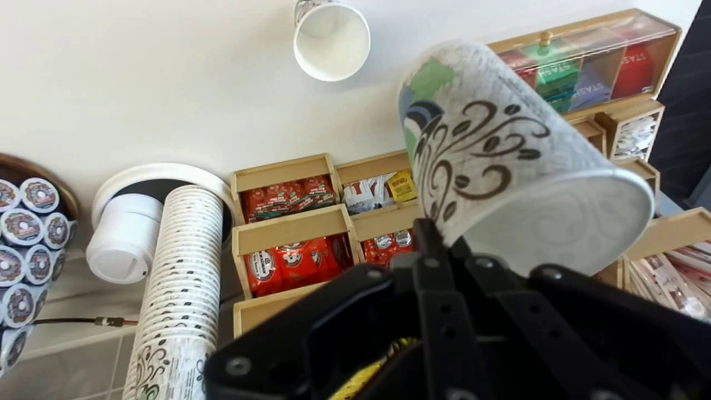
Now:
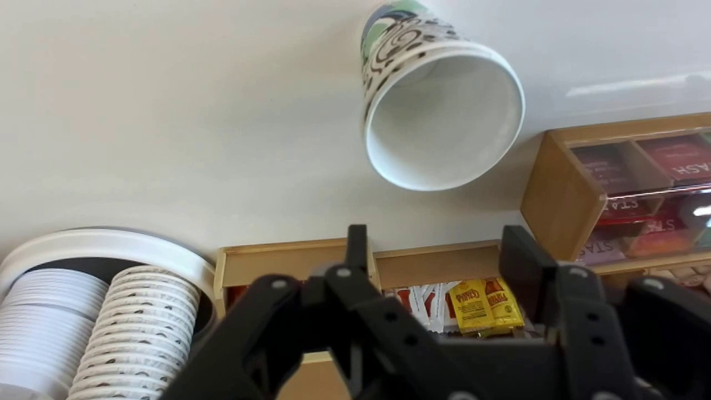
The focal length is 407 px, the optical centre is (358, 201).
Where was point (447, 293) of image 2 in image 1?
[386, 182]
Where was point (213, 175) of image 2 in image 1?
[221, 116]
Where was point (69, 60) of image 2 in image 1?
[135, 51]
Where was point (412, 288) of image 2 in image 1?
[361, 181]
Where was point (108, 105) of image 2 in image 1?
[157, 76]
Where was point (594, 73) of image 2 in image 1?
[438, 19]
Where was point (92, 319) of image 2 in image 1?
[157, 222]
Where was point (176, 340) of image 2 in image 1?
[213, 224]
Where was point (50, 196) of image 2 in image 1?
[124, 143]
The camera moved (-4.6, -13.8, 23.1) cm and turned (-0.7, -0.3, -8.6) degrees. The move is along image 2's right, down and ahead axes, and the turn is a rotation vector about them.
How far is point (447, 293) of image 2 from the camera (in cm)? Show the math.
Same point in image 1: (386, 182)
Lens distortion: small
Corrected for the turn = (386, 182) rotated by (0.7, 0.3, 8.6) degrees = (391, 182)
Parallax in y = 182 - 293 = -111 px
Pixels from centre = 182 - 201 = -19 px
Depth = (focal length × move down - pixels from centre × move ahead) / parallax = (407 × (-13.8) - (-19) × 23.1) / (-111) = (-5616.6 - (-438.9)) / (-111) = -5177.7 / (-111) = 46.6 cm
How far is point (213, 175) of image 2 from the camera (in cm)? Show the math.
Same point in image 1: (221, 116)
Lens distortion: small
Corrected for the turn = (221, 116) rotated by (0.7, 0.3, 8.6) degrees = (238, 92)
Parallax in y = 92 - 175 = -83 px
Pixels from centre = 92 - 201 = -109 px
Depth = (focal length × move down - pixels from centre × move ahead) / parallax = (407 × (-13.8) - (-109) × 23.1) / (-83) = (-5616.6 - (-2517.9)) / (-83) = -3098.7 / (-83) = 37.3 cm
